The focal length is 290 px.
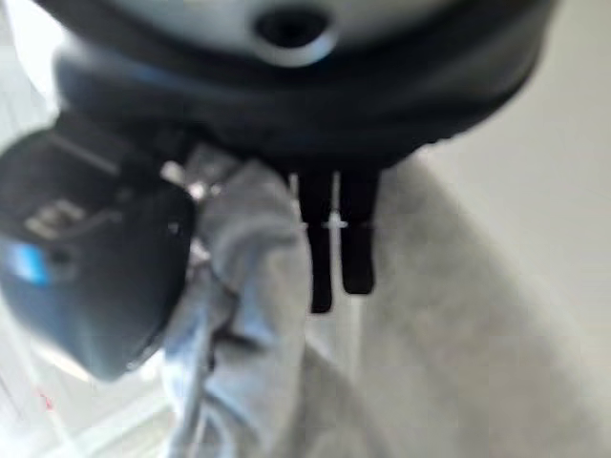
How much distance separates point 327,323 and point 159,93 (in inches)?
3.22

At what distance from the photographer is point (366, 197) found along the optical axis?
0.290 feet

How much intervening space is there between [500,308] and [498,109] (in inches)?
5.63

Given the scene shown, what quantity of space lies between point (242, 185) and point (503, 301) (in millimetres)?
169

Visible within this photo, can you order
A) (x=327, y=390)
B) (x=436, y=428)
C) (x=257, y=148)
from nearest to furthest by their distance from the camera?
(x=257, y=148), (x=327, y=390), (x=436, y=428)

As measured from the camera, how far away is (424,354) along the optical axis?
13.5cm

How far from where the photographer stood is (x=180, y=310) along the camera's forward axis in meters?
0.068

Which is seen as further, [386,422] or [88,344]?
[386,422]

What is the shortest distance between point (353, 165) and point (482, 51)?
1.27 inches

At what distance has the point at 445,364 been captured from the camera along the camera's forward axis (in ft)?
0.473

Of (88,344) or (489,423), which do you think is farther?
(489,423)

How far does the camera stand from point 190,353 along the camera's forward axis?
68 mm

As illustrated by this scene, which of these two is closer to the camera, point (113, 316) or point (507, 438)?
point (113, 316)

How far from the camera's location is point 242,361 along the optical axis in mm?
67

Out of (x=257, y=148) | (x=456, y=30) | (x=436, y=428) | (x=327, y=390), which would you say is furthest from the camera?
(x=436, y=428)

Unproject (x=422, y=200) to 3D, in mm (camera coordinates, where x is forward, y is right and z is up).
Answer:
(124, 51, 16)

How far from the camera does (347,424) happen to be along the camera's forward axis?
0.100 meters

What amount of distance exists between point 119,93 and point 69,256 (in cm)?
2.8

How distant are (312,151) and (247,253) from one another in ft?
0.091

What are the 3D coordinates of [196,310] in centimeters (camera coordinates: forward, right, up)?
(6.8, -2.5, -1.7)

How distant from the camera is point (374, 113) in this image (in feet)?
0.179

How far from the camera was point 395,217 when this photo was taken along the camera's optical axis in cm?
10.9

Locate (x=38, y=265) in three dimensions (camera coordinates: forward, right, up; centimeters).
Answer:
(4.2, -3.9, -0.4)
